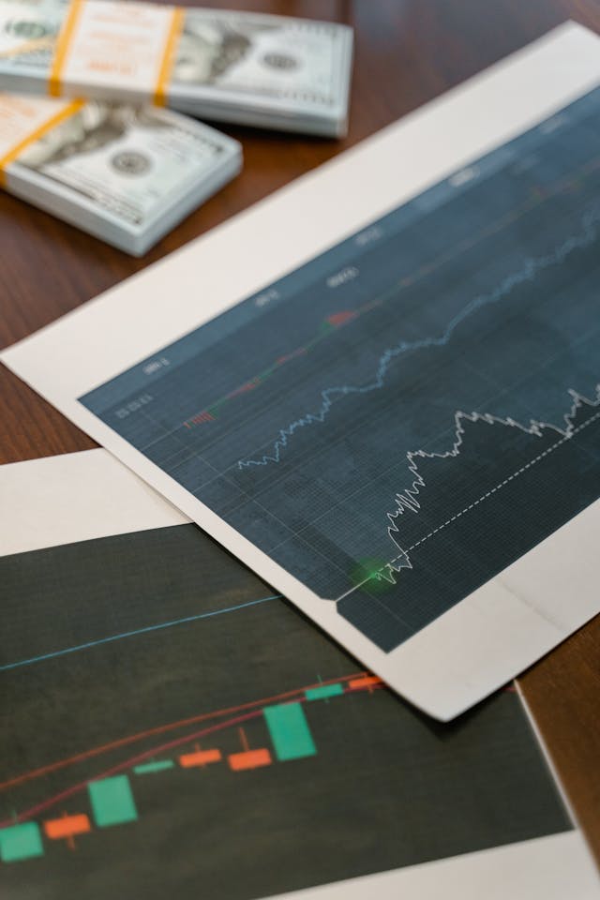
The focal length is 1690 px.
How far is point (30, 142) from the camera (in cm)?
75.1
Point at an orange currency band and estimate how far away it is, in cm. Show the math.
Position in the image: (169, 56)
Edges: (157, 105), (180, 7)
Apparent size = sqrt((180 - 157)**2 + (105 - 7)**2) = 101 px
True size ~ 4.7 cm
Depth = focal length * true size / apparent size = 1690 * 4.7 / 101 = 78.6 cm
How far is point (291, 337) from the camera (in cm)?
71.2
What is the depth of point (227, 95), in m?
0.776
